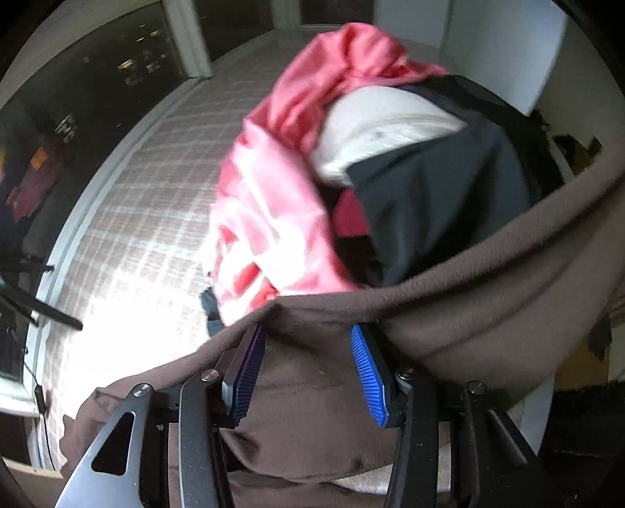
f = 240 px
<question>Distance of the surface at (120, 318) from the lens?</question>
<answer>roughly 0.224 m</answer>
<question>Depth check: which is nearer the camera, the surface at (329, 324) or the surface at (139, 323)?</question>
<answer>the surface at (329, 324)</answer>
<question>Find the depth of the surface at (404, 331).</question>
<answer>roughly 0.102 m</answer>
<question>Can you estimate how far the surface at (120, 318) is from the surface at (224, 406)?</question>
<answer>roughly 0.264 m</answer>
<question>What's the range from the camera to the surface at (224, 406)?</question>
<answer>roughly 0.062 m</answer>
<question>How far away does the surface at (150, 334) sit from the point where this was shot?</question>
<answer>roughly 0.217 m</answer>
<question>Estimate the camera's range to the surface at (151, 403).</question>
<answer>roughly 0.054 m</answer>
